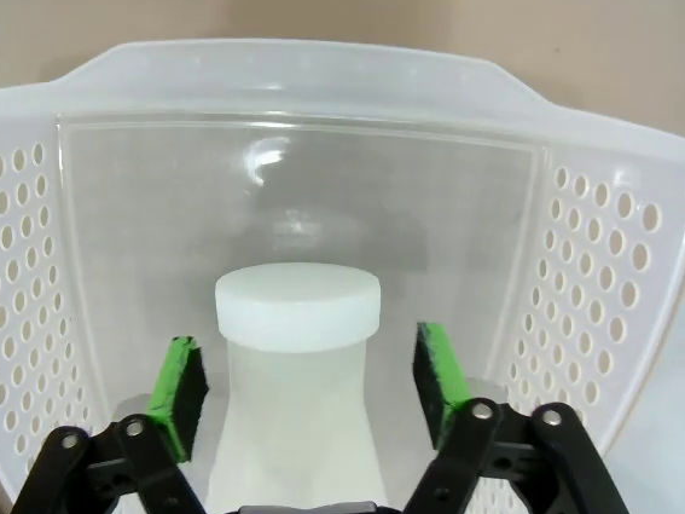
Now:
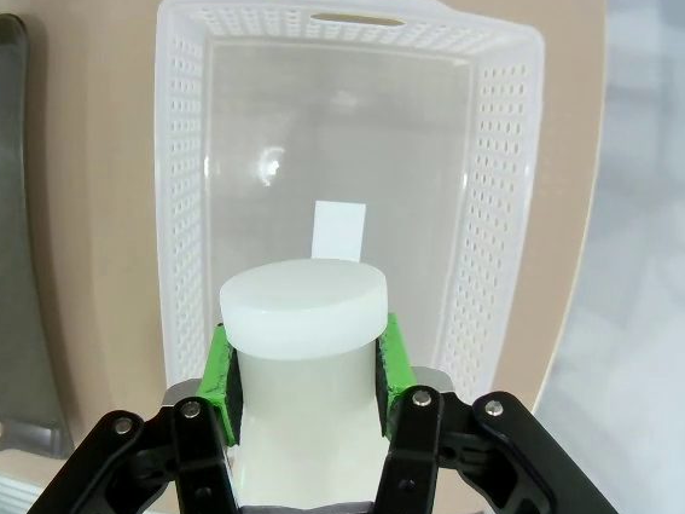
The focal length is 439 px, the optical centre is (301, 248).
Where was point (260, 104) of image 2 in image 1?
[150, 233]
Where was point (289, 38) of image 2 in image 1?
[191, 111]
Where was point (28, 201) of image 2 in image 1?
out of view
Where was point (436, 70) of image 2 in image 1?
[471, 164]
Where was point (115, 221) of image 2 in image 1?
out of view
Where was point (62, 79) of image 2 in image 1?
out of view
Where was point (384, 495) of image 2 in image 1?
on the gripper
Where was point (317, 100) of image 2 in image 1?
[247, 226]
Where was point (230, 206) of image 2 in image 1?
[128, 377]
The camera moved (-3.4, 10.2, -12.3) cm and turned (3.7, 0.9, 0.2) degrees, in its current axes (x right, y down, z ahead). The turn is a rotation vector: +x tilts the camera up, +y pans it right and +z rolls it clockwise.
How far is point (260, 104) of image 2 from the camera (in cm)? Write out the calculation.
In image 1: (150, 233)
Lens distortion: small
Without the rotation = (150, 233) rotated by (-3.7, -0.9, -0.2) degrees = (142, 262)
Shift in y = 262 - 104 = 158 px
Pixels from centre = 262 - 248 = 14 px
Depth = (focal length * move down - pixels from centre * move ahead) / shift = (439 * 10.2 - 14 * (-12.3)) / 158 = (4477.8 - (-172.2)) / 158 = 4650 / 158 = 29.4 cm
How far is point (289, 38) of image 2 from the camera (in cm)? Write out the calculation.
In image 1: (191, 111)
Lens distortion: too large to triangulate
Depth by eye: about 27.2 cm
